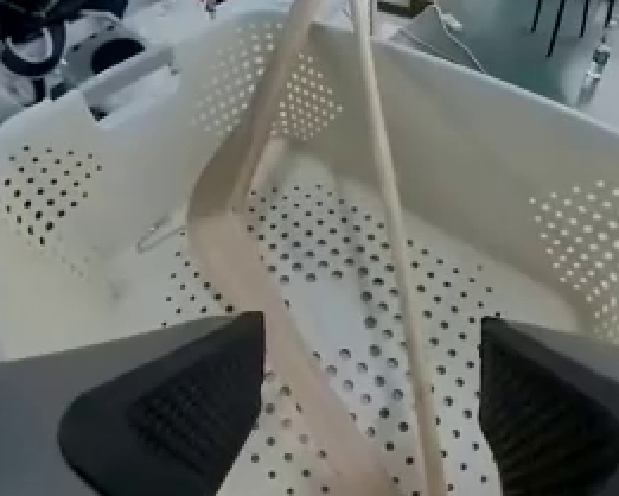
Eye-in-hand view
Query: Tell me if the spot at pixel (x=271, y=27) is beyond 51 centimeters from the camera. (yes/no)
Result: No
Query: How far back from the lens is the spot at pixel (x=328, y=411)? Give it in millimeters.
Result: About 231 millimeters
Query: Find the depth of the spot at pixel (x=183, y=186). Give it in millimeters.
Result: About 318 millimeters
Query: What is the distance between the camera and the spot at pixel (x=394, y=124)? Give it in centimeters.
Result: About 24.6 centimeters
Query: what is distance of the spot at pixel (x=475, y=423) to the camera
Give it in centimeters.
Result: About 21.2 centimeters
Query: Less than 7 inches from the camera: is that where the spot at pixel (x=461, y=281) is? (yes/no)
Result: No
